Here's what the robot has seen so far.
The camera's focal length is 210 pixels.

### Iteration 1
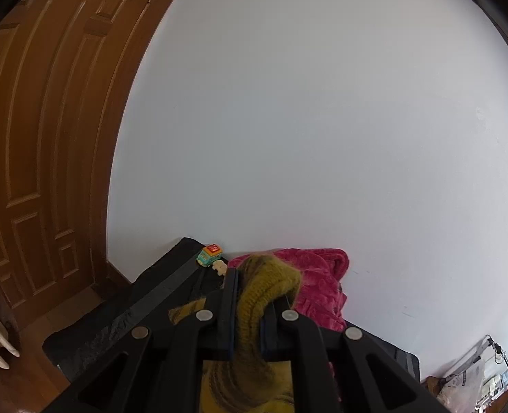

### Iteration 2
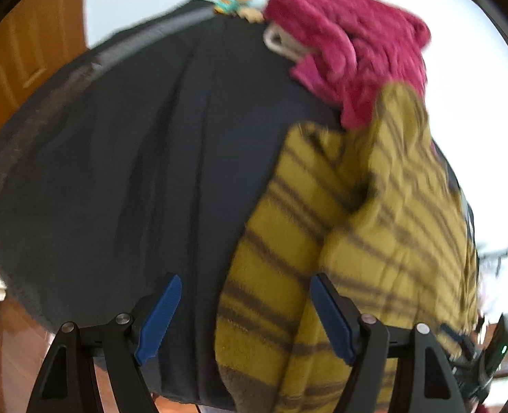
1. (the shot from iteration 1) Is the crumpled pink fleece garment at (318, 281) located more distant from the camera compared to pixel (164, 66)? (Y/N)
N
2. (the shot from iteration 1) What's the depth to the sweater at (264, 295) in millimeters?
Depth: 86 millimeters.
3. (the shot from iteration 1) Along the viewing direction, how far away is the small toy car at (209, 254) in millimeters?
That's 644 millimeters.
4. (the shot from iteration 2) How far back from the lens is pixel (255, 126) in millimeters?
It's roughly 229 millimeters from the lens.
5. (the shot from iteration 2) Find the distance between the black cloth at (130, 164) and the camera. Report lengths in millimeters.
Its depth is about 171 millimeters.
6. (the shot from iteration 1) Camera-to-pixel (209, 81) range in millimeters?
628 millimeters, roughly.
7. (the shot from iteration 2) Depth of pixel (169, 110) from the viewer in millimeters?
The camera is 204 millimeters from pixel (169, 110).
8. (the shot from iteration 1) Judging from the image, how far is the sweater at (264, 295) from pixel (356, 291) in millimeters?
~668 millimeters
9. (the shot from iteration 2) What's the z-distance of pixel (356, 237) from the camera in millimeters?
Pixel (356, 237) sits about 194 millimeters away.
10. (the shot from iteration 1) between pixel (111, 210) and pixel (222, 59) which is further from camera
Pixel (111, 210) is farther.
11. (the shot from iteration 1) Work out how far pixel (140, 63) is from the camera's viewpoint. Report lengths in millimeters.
The depth is 709 millimeters.
